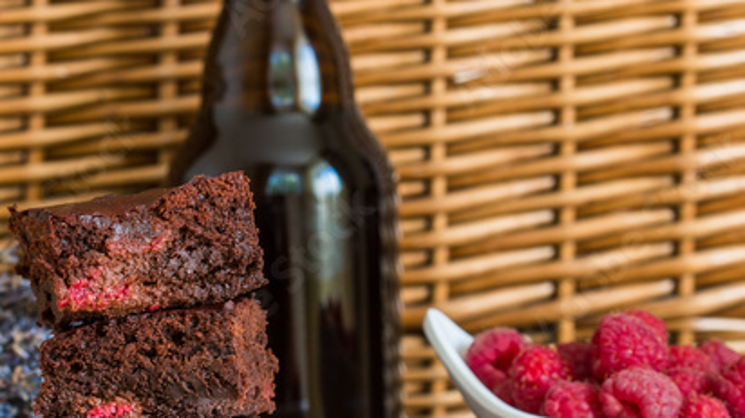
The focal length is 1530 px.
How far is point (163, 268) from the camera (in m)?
0.375
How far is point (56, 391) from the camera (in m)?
0.376
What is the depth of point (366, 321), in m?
0.462
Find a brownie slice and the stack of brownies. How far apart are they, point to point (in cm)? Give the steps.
Brownie slice: pixel (141, 250), depth ~ 37.2 cm
Stack of brownies: pixel (152, 351), depth ~ 37.3 cm
Difference across the image ~ 2.5 cm
Depth difference = 37.3 - 37.2 = 0.1 cm
Distance = sqrt(difference across the image**2 + depth difference**2) = sqrt(2.5**2 + 0.1**2) = 2.5 cm
